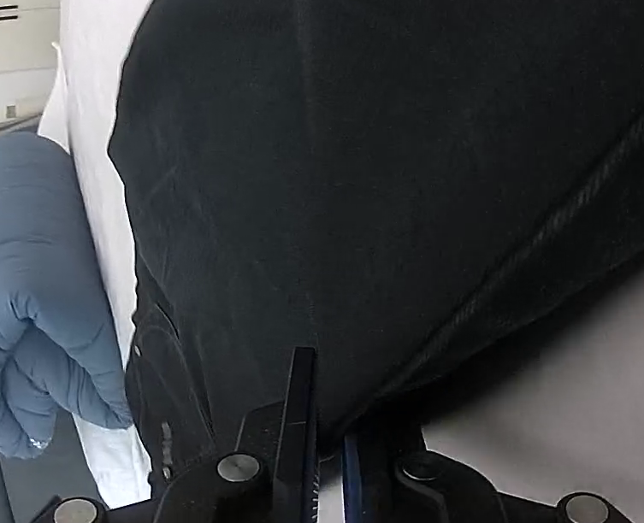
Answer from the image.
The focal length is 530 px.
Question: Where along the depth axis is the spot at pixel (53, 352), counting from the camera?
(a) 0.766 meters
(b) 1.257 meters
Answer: a

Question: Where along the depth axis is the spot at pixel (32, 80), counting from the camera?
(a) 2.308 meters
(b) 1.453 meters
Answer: a

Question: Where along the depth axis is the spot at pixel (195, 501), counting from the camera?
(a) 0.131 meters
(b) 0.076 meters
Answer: b

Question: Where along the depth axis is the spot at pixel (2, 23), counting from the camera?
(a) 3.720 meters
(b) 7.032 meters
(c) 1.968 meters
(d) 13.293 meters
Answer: c

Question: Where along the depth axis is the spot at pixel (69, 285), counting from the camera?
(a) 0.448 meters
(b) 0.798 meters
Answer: b

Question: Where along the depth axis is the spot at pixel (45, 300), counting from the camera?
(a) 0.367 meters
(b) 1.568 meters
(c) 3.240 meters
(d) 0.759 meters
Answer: d

